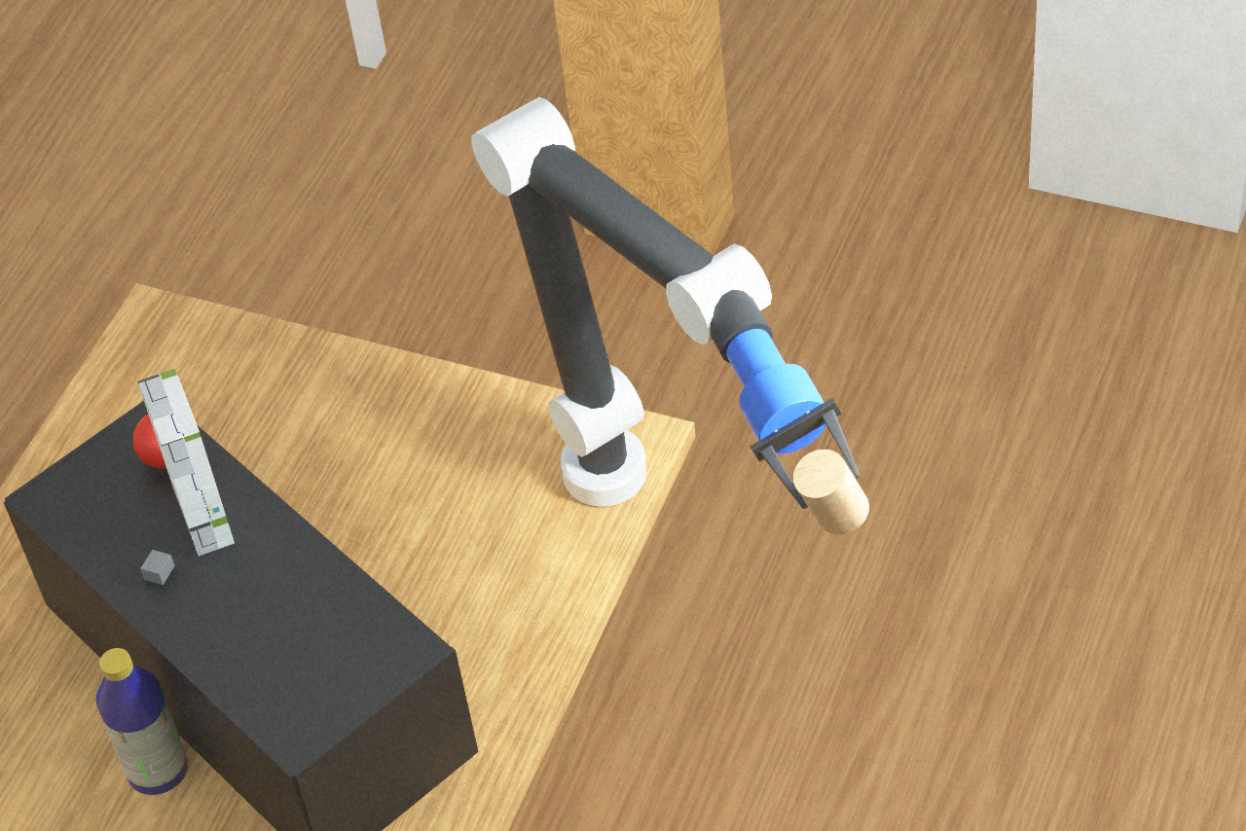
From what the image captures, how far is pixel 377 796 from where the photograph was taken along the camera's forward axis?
2671mm

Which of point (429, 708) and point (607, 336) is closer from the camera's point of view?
point (429, 708)

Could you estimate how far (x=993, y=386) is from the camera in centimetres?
391.8

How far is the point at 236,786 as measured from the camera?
9.012 ft

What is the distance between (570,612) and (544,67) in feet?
5.72

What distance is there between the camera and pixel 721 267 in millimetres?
2607

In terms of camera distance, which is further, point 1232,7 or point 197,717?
point 1232,7

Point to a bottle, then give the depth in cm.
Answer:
(139, 725), 266.9 cm

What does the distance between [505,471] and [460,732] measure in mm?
379

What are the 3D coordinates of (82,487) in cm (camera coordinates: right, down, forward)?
(-55.5, 7.4, 279.6)

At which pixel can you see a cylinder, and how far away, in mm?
(830, 491), 2426 mm

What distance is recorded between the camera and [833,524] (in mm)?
2470

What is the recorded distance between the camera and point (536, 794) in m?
3.54

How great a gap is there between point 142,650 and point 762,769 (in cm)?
108.4

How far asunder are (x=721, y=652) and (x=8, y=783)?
116.1 centimetres

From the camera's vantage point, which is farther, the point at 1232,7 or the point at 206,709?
the point at 1232,7

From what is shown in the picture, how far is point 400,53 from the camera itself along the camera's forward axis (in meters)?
4.48

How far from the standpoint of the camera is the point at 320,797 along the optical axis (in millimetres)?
2598

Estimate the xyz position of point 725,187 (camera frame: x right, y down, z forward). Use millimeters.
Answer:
(155, -344, 4099)
